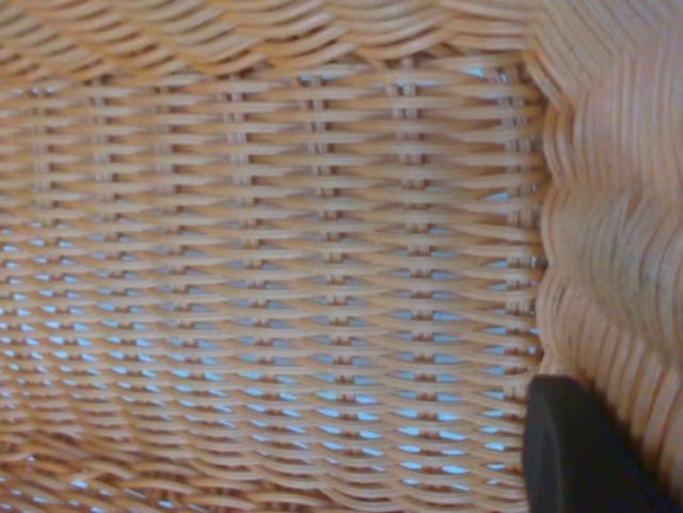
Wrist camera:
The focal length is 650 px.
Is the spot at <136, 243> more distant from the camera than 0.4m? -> No
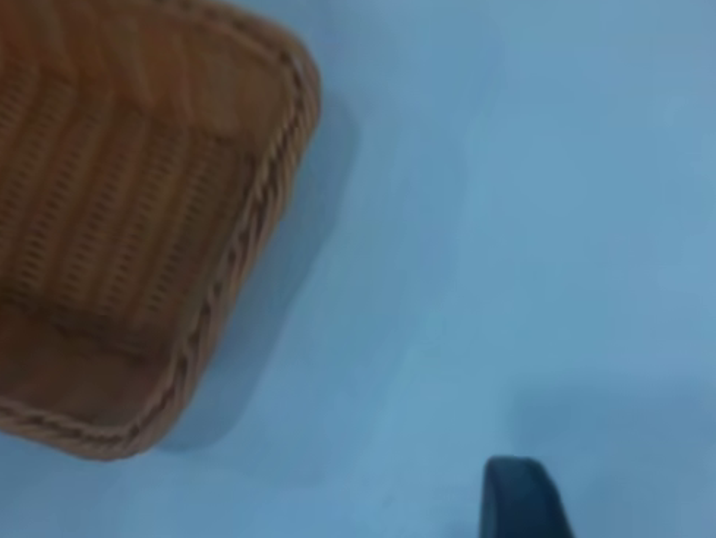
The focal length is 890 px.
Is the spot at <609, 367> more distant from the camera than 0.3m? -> Yes
